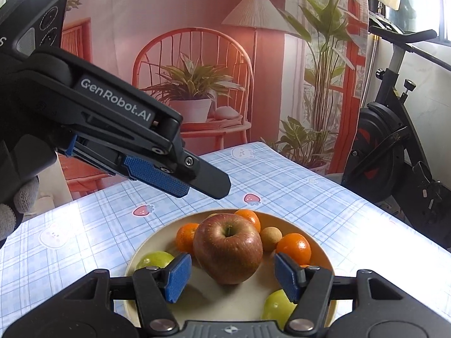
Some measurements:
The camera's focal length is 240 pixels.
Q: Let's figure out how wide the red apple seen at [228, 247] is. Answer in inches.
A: 2.4 inches.
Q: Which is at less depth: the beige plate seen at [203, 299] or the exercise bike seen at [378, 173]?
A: The beige plate.
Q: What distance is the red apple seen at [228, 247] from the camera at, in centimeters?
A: 18.1 centimeters.
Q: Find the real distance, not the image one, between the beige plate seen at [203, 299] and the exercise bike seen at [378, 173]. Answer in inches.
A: 40.8 inches.
